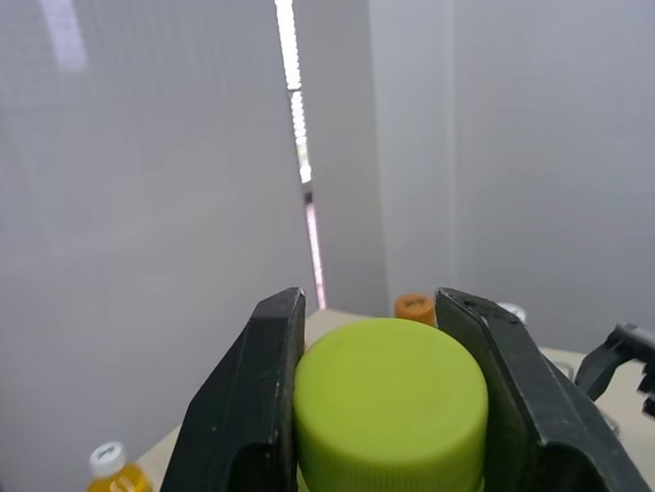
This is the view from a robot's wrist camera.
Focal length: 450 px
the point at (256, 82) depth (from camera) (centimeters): 91.4
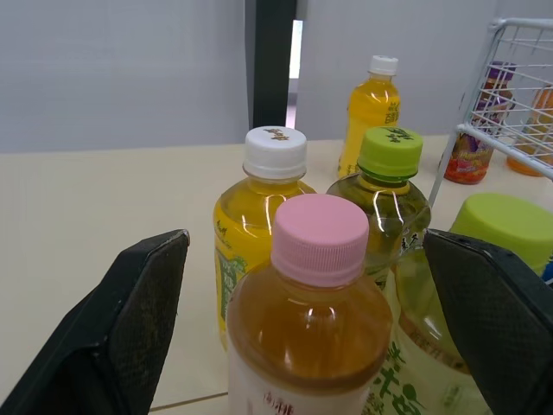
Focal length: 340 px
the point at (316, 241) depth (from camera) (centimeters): 9.5
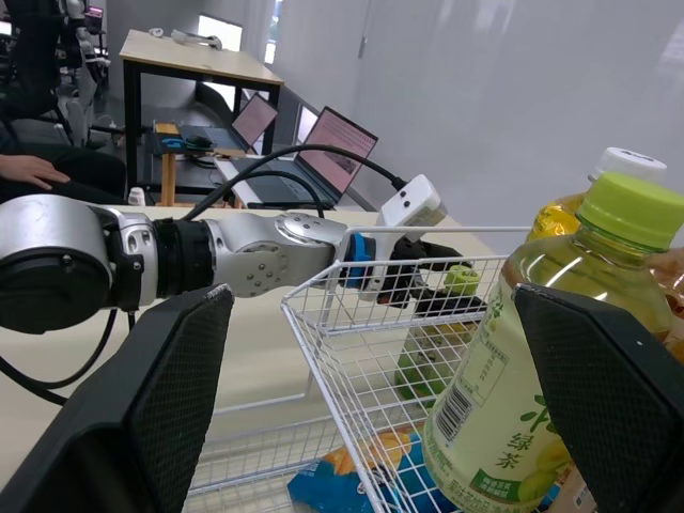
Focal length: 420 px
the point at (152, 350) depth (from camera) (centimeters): 6.6
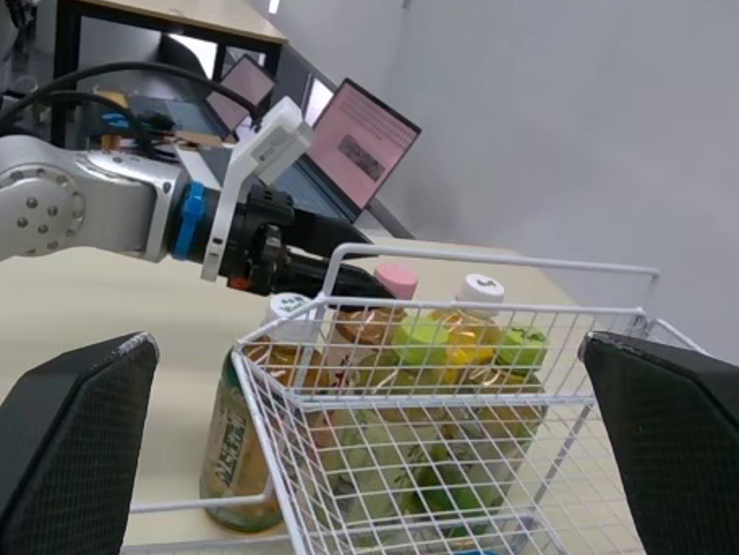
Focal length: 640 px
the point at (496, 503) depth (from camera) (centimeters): 38.2
